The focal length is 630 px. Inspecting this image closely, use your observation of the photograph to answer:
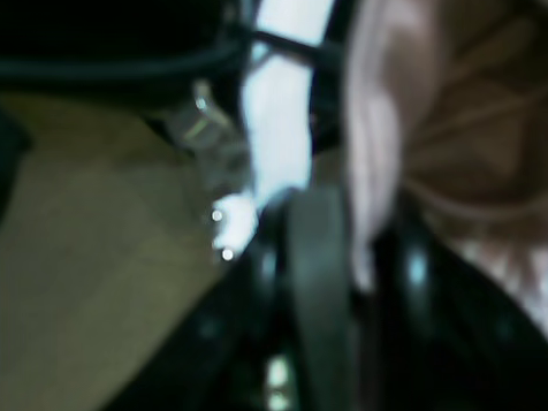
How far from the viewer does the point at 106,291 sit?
130.2 cm

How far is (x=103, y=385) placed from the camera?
1.252 meters

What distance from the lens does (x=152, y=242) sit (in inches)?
50.02

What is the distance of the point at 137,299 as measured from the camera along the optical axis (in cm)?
125.5

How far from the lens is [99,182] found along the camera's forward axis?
1379 mm

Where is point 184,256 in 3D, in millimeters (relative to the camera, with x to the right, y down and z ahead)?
(-163, 99, 1221)

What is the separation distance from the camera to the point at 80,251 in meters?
1.365

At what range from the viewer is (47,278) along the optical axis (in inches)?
54.99

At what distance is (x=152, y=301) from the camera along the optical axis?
1.237 metres

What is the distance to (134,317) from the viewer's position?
1249 mm
